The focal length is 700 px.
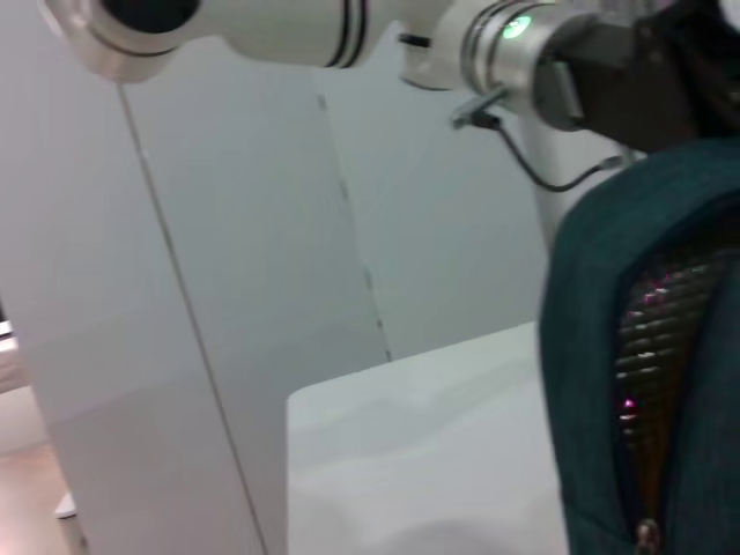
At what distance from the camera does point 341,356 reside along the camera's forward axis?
1.265 m

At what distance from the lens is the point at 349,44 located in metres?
0.412

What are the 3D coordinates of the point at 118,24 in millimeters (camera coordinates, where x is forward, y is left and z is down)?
(361, 132, -130)

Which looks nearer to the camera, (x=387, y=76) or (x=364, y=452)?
(x=364, y=452)

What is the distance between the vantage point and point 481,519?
39.3 cm

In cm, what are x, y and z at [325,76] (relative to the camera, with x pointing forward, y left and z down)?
(119.7, 8.9, -34.6)

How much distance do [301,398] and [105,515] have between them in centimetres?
88.9

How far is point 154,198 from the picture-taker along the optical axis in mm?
1243

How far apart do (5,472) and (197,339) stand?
4.291ft

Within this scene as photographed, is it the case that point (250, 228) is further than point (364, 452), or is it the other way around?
point (250, 228)

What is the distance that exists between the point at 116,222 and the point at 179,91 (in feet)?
0.843

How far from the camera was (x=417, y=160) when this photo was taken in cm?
120.2

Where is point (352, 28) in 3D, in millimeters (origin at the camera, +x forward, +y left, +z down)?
(404, 15, -145)

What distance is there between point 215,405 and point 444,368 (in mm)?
765

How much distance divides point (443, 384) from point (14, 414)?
1.731 m

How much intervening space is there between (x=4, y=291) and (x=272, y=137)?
0.565m

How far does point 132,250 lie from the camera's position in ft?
4.130

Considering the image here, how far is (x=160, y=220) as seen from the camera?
1.252 m

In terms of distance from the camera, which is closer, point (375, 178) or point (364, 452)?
point (364, 452)

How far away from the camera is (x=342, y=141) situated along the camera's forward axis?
47.70 inches

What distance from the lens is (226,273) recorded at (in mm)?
1260
